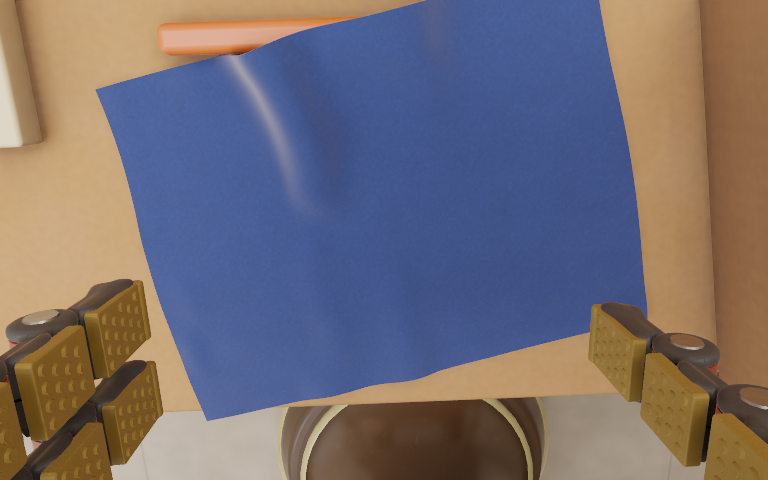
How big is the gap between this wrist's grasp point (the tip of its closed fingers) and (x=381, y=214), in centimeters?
16.1

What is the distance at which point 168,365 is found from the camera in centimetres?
34.6

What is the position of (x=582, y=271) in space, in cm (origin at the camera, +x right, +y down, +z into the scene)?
(12.2, 1.9, 33.4)

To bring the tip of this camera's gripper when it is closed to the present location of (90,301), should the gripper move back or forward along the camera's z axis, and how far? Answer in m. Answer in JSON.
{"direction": "back", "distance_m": 0.026}

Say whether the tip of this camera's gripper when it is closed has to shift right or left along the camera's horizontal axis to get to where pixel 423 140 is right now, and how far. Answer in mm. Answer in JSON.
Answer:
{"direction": "right", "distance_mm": 26}

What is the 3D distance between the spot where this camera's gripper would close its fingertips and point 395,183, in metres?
0.16

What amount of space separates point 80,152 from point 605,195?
0.30m

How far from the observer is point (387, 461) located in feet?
2.85

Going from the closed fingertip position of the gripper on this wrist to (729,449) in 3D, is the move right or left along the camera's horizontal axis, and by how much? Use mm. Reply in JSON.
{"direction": "right", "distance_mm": 69}

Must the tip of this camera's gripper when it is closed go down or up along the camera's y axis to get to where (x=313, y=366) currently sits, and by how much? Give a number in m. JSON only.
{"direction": "down", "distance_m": 0.051}

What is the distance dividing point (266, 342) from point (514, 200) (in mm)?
176

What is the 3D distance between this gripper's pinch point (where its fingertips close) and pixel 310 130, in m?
0.16

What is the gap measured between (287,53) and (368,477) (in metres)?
0.76

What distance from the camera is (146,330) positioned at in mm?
160

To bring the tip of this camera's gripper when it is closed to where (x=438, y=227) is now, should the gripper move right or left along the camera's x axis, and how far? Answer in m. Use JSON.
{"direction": "right", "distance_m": 0.036}

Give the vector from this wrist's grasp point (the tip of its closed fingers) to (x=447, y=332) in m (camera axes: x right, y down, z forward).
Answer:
(0.044, 0.028, 0.177)

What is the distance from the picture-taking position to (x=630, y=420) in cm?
122.1

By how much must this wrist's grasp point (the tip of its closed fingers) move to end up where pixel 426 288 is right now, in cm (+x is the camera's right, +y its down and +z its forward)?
(3.0, 0.0, 16.8)

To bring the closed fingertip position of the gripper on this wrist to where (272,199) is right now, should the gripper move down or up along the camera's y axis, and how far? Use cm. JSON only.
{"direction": "up", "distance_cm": 5.4}

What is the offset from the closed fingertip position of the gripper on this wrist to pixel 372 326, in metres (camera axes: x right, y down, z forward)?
(-0.004, 0.024, 0.174)
